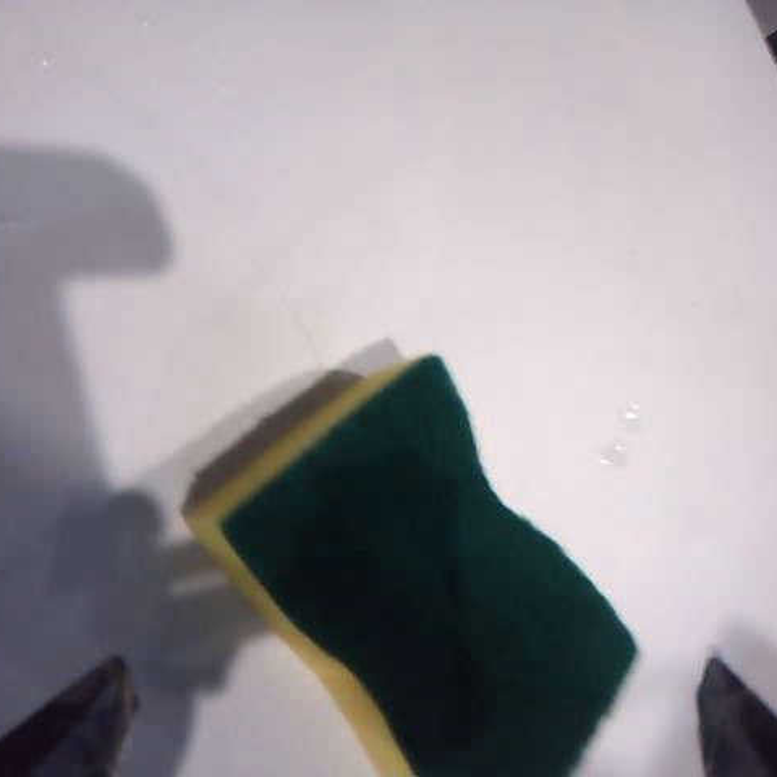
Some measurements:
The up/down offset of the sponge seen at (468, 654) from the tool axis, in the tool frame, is 6 cm down.
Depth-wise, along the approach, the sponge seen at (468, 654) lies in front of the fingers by 6 cm.
